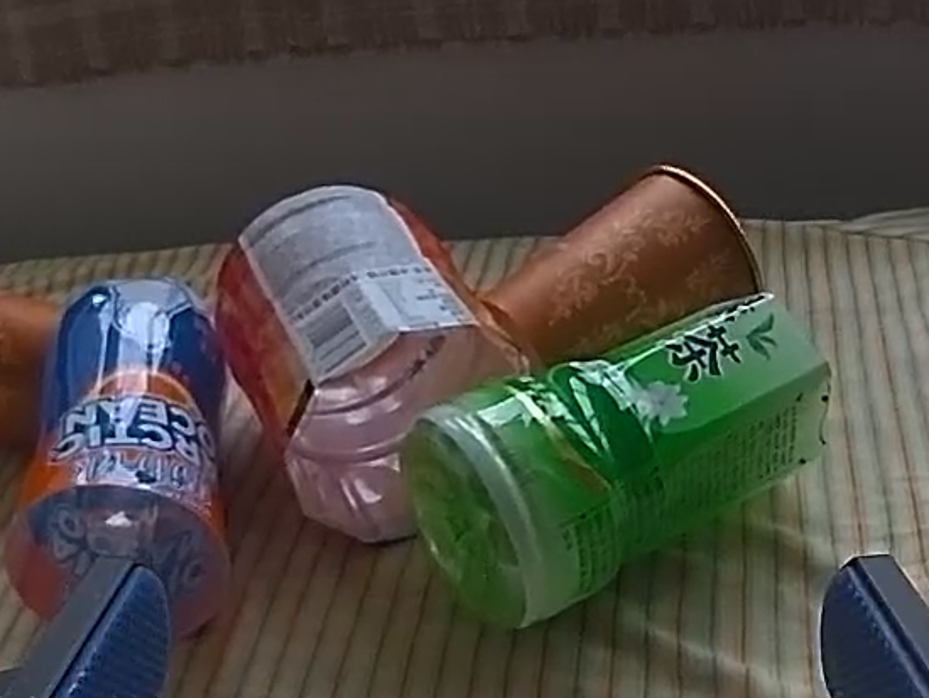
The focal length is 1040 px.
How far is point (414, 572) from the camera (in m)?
0.309
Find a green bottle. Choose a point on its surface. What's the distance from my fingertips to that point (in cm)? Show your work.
Where the fingertips would meet: pixel (504, 581), depth: about 12.9 cm
Green bottle: pixel (558, 477), depth: about 25.9 cm
Ahead = object depth - fingertip depth = 25.9 - 12.9 = 13.0 cm
Right of the fingertips: about 1.5 cm
Down from the fingertips: about 0.9 cm
Straight-line distance = sqrt(ahead^2 + right^2 + down^2) = sqrt(13.0^2 + 1.5^2 + 0.9^2) = 13.1 cm
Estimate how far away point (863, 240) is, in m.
0.432
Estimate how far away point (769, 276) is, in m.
0.421
